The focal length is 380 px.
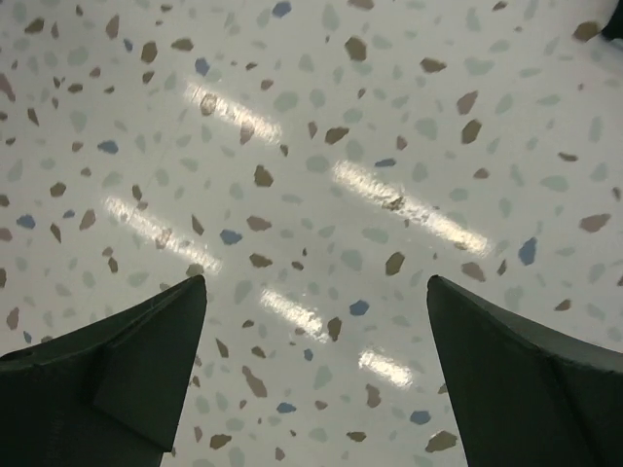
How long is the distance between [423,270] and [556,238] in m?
0.104

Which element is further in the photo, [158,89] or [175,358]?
[158,89]

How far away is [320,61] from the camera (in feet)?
1.017

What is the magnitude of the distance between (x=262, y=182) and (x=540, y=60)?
0.778 feet

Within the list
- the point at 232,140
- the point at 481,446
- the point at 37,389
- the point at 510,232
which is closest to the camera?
the point at 37,389

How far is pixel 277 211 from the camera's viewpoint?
0.316m

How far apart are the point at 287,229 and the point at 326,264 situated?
4.3cm

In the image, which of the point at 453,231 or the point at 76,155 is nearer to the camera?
the point at 453,231

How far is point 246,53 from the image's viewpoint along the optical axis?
31.7cm

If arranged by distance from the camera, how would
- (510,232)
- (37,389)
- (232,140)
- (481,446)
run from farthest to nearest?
(232,140)
(510,232)
(481,446)
(37,389)

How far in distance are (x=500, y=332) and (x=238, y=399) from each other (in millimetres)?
280

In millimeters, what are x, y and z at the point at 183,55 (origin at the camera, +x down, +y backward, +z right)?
(-156, -322, -115)

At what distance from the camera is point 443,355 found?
13.2 cm

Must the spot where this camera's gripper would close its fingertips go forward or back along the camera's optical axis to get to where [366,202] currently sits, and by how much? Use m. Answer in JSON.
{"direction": "forward", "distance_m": 0.159}

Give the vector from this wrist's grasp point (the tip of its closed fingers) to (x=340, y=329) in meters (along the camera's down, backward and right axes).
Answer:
(0.055, -0.162, 0.018)

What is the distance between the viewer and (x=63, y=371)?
0.218 ft

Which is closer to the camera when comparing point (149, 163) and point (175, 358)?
point (175, 358)

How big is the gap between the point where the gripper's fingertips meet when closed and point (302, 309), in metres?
0.171

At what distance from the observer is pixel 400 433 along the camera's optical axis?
12.09 inches

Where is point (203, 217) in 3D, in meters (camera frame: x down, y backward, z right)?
(-0.019, -0.323, -0.097)

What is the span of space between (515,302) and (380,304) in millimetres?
105

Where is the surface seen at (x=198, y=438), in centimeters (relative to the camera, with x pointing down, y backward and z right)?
(17.1, -32.6, -10.4)

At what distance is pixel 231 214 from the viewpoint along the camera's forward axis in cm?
32.0

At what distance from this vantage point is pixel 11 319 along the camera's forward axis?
343 millimetres

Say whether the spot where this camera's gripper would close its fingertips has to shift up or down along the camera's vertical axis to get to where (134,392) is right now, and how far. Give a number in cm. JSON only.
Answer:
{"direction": "down", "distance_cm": 1.9}

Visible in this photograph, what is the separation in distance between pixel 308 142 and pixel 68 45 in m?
0.232

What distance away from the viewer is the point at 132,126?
328mm
